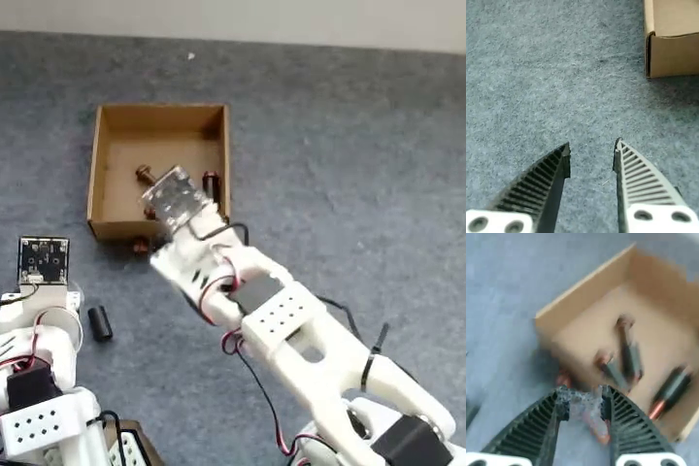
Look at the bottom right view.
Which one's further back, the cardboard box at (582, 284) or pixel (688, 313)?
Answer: pixel (688, 313)
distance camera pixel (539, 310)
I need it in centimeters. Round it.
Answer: 25
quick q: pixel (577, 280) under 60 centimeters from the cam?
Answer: Yes.
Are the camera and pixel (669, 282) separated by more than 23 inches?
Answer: No.
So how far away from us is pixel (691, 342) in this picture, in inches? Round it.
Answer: 10
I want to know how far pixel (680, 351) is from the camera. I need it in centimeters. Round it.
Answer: 24
